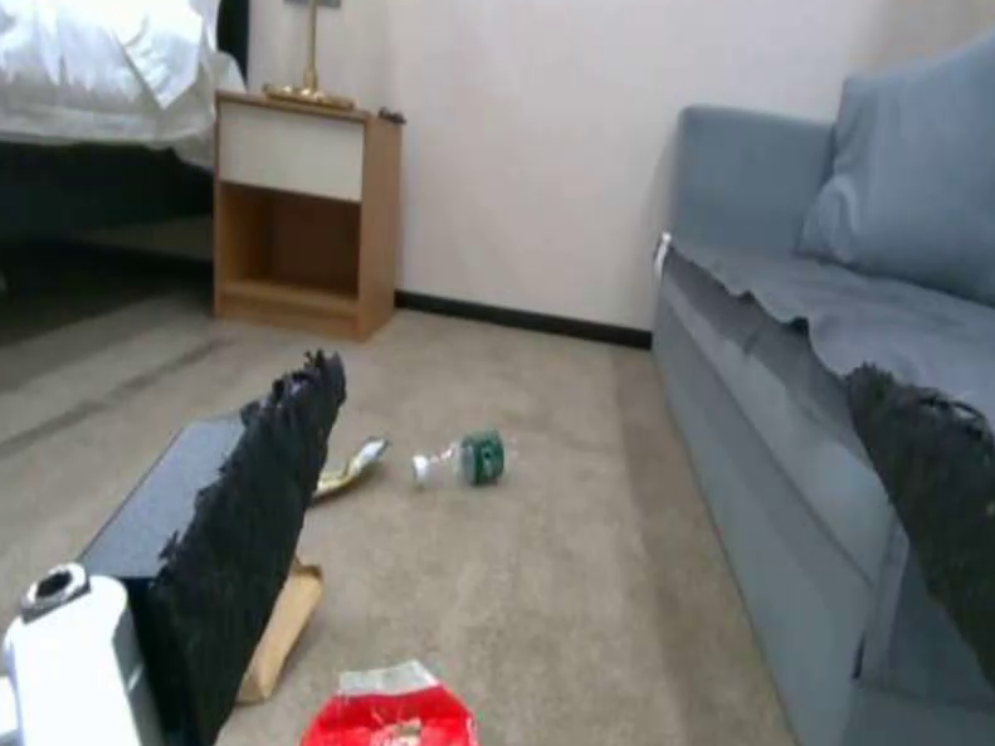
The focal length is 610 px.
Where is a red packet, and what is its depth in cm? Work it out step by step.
Pixel: (389, 731)
Edge pixels: (303, 733), (470, 714)
Size in pixels = √((470 − 303)² + (733 − 714)²) = 168 px
Real size ≈ 14.4 cm
Distance from the camera = focal length × real size ÷ size in pixels = 610 × 14.4 ÷ 168 = 52.3 cm
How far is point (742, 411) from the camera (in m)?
0.865
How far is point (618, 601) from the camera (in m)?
0.819
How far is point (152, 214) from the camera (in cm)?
149.4
